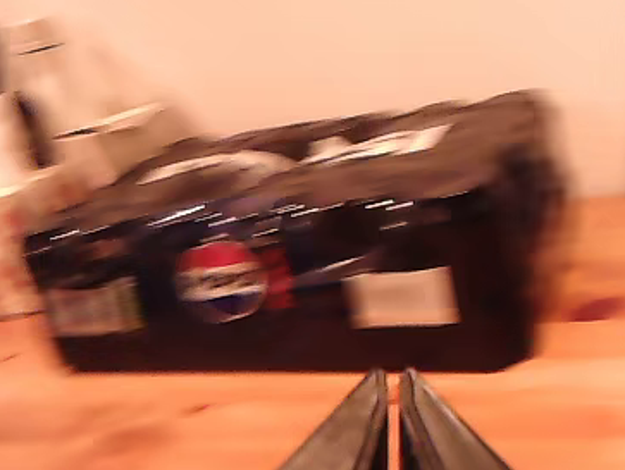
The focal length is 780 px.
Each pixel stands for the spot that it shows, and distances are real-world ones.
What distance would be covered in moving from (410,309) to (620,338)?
13.4cm

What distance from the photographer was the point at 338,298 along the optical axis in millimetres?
504

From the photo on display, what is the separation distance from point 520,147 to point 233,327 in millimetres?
235

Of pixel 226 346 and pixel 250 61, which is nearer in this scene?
pixel 226 346

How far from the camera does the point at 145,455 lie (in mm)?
501

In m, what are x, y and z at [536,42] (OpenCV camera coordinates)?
(0.198, -0.171, 0.674)

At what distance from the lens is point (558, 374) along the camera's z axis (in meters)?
0.459

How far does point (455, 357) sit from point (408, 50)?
34.4 centimetres

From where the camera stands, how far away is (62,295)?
24.08 inches

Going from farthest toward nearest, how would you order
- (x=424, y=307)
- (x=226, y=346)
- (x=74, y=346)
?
(x=74, y=346) → (x=226, y=346) → (x=424, y=307)

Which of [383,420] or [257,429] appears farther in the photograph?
[257,429]

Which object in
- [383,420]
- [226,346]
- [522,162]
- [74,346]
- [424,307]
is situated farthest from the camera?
[74,346]

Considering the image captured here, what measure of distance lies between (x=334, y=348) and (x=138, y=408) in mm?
149

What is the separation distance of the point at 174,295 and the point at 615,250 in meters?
0.338

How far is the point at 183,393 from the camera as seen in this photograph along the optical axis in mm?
565

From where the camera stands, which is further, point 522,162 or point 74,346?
point 74,346

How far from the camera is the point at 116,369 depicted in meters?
0.619

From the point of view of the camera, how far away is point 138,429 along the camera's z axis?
53.4 centimetres

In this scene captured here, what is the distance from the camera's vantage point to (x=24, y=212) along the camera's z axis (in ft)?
2.487

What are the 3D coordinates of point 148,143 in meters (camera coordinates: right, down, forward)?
(-0.169, -0.095, 0.827)

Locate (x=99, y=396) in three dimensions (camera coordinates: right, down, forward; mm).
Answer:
(-157, 119, 594)

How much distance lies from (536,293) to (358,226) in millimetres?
124

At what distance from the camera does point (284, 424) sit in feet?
1.607
